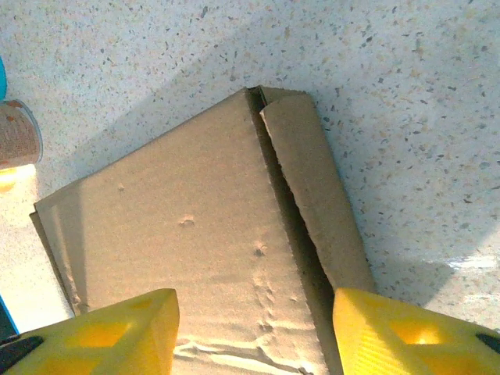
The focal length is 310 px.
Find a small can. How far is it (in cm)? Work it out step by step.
Position in the image: (21, 148)
Edges: (21, 101), (21, 165)
Apparent span = 165 - 101 = 64 px
True span ~ 7.0 cm
Distance = focal length * true span / apparent span = 310 * 7.0 / 64 = 33.9 cm
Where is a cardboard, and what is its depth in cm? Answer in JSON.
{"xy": [197, 215], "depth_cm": 16.2}
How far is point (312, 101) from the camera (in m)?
0.166
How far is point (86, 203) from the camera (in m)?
0.225
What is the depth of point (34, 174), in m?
0.378
